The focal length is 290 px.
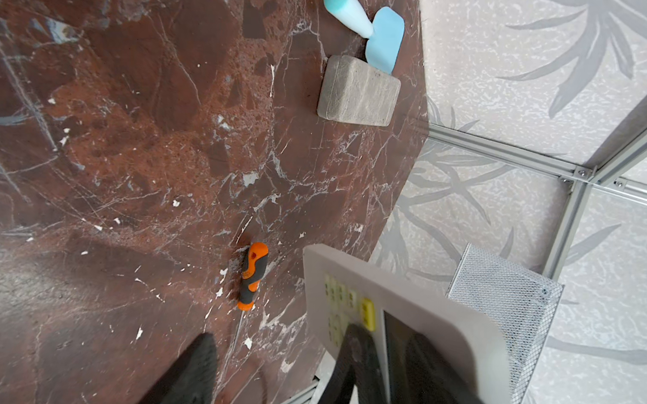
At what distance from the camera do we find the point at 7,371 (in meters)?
0.175

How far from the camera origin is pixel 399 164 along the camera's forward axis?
0.697 m

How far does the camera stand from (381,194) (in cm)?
66.9

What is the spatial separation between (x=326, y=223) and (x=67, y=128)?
1.196 feet

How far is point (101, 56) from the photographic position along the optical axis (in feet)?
0.498

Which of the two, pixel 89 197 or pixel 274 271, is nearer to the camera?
pixel 89 197

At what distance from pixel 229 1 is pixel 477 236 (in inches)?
30.13

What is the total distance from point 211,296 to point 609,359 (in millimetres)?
795

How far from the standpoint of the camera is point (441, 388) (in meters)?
0.073

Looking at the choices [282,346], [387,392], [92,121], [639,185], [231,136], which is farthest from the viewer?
[639,185]

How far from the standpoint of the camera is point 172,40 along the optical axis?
179mm

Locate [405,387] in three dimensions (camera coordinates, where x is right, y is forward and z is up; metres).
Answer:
(0.028, 0.105, -0.060)

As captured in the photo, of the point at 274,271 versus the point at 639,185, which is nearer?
the point at 274,271

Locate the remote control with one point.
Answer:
[413, 297]

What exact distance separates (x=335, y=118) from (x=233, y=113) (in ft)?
0.408

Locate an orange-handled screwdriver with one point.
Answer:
(252, 275)

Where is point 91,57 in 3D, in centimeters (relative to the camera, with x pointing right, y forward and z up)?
(-12.7, 14.8, 7.4)

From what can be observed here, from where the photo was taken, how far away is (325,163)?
404mm

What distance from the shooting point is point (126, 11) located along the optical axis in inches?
6.00
